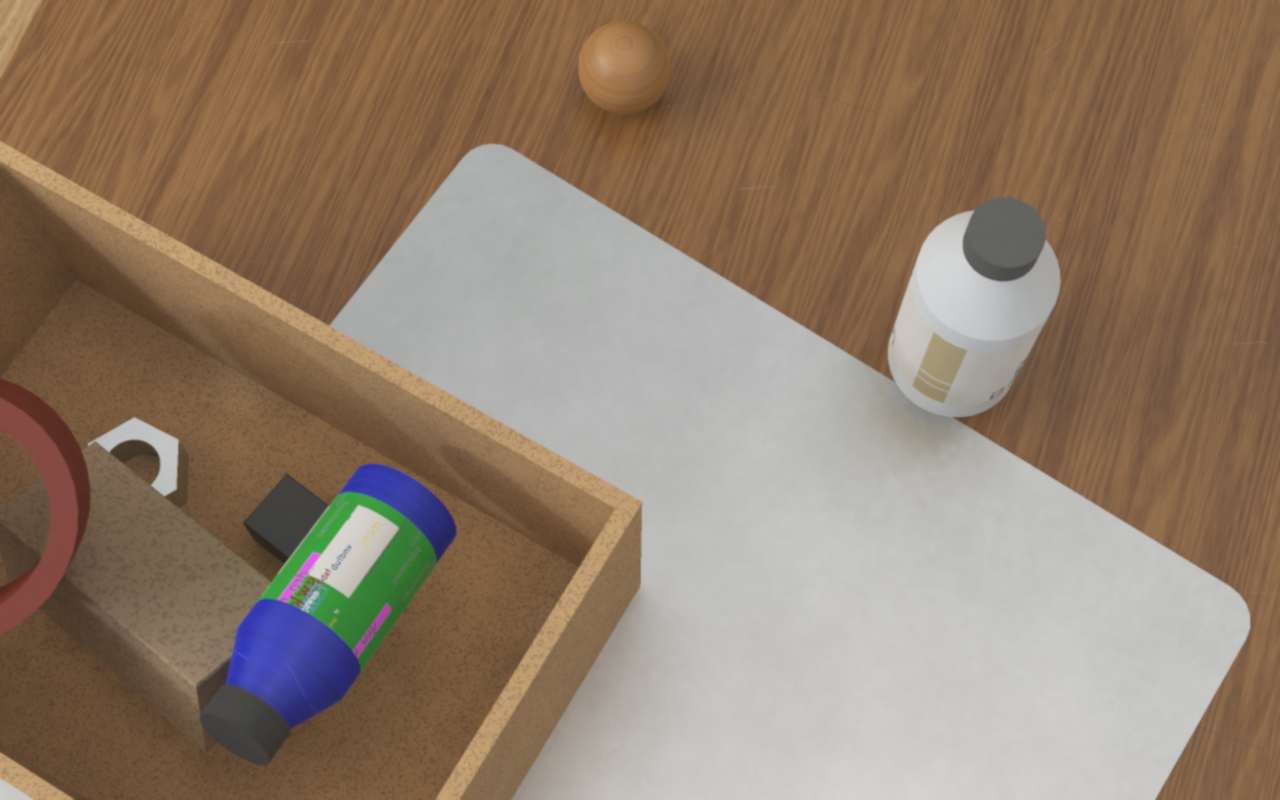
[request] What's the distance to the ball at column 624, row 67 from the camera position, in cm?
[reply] 83.3cm
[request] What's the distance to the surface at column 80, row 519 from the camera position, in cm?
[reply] 67.1cm
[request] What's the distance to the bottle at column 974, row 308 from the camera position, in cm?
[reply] 72.6cm
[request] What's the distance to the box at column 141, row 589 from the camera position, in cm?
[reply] 70.5cm
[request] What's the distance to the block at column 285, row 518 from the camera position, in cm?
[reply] 76.6cm
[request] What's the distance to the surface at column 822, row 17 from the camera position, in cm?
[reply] 88.9cm
